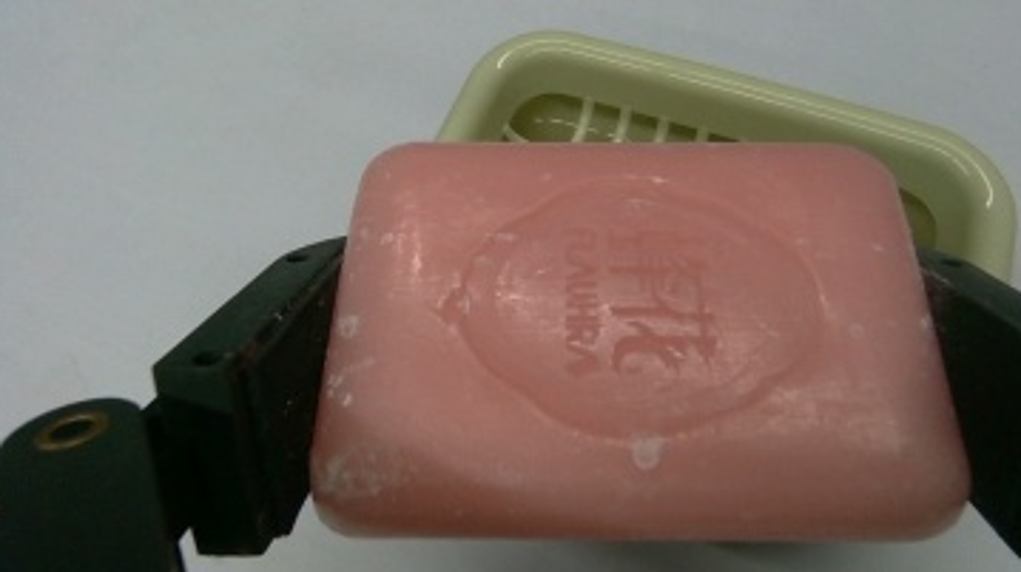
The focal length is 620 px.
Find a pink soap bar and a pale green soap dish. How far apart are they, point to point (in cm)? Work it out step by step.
Pink soap bar: pixel (635, 357), depth ~ 7.0 cm
Pale green soap dish: pixel (561, 86), depth ~ 15.4 cm
Offset across the image ~ 5.3 cm
Depth offset = 15.4 - 7.0 = 8.4 cm
Straight-line distance = sqrt(offset across the image**2 + depth offset**2) = sqrt(5.3**2 + 8.4**2) = 9.9 cm
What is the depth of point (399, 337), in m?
0.072
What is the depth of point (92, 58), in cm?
20.0
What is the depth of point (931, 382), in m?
0.071
